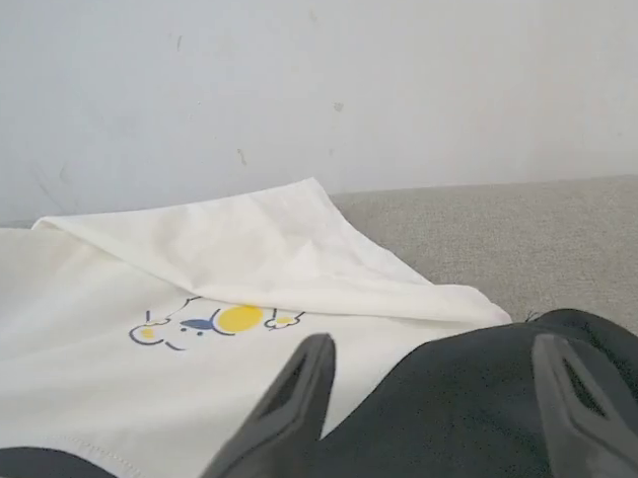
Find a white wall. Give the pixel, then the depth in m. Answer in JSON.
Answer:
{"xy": [439, 43], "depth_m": 0.512}

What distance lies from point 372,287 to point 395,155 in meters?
0.33

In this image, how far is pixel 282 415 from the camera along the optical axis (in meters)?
0.09

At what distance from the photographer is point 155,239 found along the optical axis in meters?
0.35

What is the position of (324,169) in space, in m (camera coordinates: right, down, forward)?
(0.007, -0.080, 0.609)

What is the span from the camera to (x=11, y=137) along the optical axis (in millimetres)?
673

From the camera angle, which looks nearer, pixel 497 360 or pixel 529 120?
pixel 497 360

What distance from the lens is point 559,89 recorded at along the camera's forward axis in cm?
50.4

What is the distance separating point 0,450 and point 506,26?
507 mm

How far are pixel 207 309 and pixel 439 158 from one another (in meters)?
0.36

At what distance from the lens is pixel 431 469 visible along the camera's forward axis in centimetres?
17.9

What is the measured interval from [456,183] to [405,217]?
0.723 feet

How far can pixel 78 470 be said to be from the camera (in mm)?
215

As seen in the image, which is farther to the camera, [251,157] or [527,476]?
[251,157]

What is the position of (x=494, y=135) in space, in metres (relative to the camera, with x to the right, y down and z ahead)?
(0.193, -0.118, 0.544)

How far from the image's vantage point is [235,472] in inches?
2.96

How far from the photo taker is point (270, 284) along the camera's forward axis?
1.016ft

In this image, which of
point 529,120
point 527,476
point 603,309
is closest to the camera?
point 527,476
